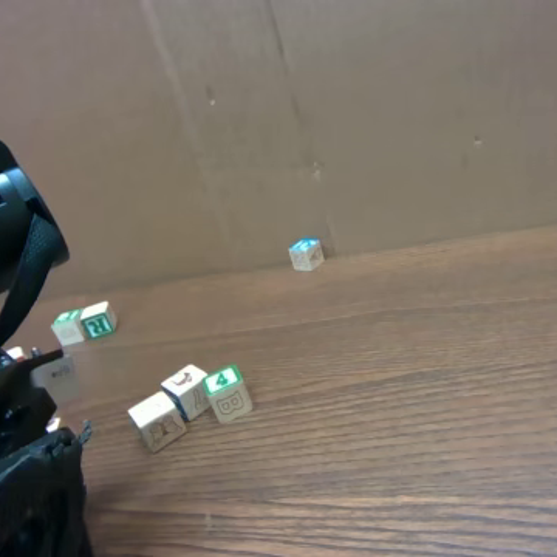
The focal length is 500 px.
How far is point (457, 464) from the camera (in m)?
0.313
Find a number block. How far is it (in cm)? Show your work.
Location: (225, 389)
Endpoints: (217, 372), (239, 416)
Size in the image = sqrt((239 - 217)**2 + (416 - 372)**2) = 49 px
True size ~ 4.0 cm
Distance from the camera = focal length * true size / size in the image = 500 * 4.0 / 49 = 40.8 cm
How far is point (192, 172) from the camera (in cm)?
64.1
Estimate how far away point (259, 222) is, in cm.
65.5
